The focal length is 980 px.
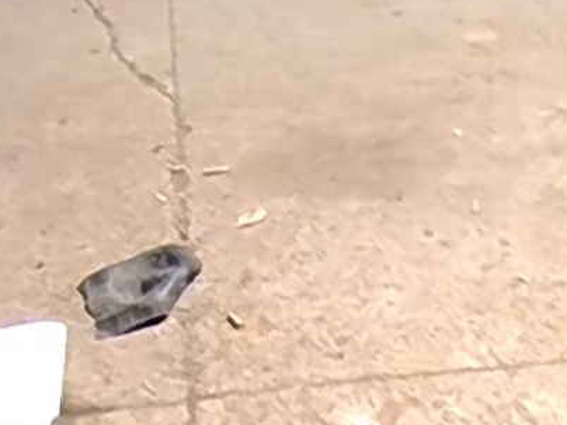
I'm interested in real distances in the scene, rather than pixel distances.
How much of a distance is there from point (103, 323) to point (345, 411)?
0.359 metres

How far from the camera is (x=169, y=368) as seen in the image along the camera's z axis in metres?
1.196

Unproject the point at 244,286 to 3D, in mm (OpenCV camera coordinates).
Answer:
(-51, 100, 1323)

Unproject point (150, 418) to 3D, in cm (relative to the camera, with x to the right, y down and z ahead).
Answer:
(-14.9, 23.2, 112.2)

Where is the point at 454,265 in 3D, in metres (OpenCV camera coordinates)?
(0.229, 0.072, 1.312)

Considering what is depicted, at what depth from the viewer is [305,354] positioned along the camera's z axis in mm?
1183

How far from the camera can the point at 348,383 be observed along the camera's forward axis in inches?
44.82

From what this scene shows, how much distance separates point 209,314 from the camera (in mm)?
1281

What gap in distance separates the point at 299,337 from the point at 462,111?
625 millimetres

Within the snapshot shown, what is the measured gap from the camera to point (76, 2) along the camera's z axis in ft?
7.718

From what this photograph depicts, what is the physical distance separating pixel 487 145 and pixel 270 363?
570mm

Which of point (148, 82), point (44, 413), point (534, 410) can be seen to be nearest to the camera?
point (44, 413)

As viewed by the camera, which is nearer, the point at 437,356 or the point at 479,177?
the point at 437,356

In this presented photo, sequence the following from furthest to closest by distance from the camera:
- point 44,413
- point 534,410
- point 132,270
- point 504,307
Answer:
point 132,270
point 504,307
point 534,410
point 44,413

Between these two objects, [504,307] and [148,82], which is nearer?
[504,307]

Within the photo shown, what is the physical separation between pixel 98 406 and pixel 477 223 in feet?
1.915

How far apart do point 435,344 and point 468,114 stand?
57.4 cm

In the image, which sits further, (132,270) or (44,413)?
(132,270)

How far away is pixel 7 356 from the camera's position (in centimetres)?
98.5

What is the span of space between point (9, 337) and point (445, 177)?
0.755 m

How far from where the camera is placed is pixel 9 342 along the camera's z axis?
1.001 meters

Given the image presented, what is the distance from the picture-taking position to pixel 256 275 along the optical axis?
4.389ft

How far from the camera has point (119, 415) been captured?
113.6 cm
